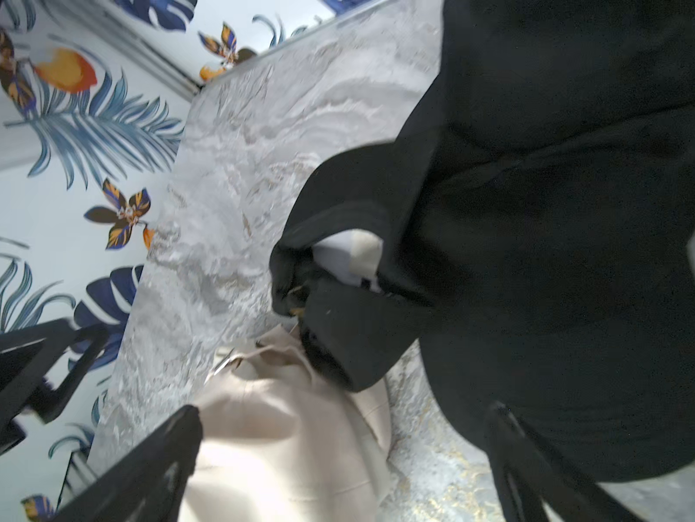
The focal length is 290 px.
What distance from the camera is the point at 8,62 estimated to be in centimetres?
44.0

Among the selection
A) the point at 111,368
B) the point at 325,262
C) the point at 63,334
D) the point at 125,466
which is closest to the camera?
the point at 125,466

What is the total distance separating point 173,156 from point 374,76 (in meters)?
0.509

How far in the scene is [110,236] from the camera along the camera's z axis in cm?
56.6

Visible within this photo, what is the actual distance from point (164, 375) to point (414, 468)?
0.391 m

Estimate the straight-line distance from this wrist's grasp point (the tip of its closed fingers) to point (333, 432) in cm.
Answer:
13.8

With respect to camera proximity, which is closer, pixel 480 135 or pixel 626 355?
pixel 626 355

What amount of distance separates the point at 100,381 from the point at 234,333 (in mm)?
390

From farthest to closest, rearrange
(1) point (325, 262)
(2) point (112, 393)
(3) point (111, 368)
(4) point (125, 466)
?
(3) point (111, 368) > (2) point (112, 393) > (1) point (325, 262) > (4) point (125, 466)

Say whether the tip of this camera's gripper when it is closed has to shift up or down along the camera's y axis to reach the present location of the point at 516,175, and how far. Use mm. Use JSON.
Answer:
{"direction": "up", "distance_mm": 104}

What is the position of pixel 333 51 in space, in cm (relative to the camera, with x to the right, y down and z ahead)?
(-2.1, -29.0, 42.9)

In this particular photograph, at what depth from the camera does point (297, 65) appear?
467mm

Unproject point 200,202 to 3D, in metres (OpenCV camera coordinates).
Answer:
(-0.261, -0.097, 0.514)

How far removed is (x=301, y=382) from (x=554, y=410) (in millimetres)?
183

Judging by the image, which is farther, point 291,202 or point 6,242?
point 6,242

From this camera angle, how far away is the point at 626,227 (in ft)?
0.512

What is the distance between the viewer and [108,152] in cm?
55.3

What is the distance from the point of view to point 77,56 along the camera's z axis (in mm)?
505

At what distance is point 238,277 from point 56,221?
37.2 cm

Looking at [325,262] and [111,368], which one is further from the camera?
[111,368]

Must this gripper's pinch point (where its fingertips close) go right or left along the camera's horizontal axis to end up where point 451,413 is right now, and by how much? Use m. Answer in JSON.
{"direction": "right", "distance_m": 0.081}

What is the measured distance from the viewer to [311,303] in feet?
0.710

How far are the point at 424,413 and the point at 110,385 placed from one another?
569mm

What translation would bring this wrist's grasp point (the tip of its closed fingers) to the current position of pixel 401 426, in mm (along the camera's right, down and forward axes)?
(47, 85, 161)

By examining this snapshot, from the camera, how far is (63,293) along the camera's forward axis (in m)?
0.513

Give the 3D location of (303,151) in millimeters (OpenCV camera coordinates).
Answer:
(-62, -144, 408)

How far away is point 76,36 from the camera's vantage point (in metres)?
0.501
